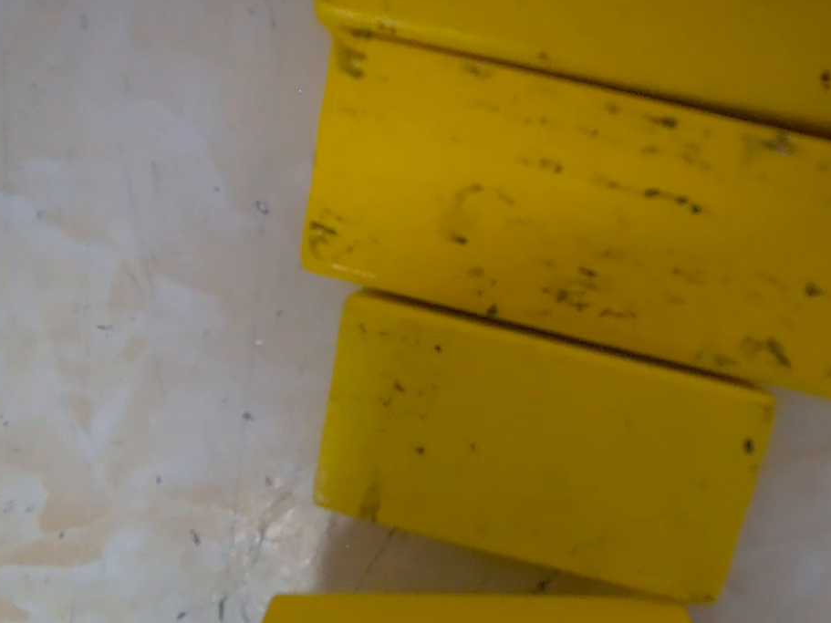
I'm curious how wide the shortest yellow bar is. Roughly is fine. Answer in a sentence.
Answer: I'd put it at 30 mm.
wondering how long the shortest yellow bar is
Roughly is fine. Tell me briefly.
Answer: Maybe 60 mm.
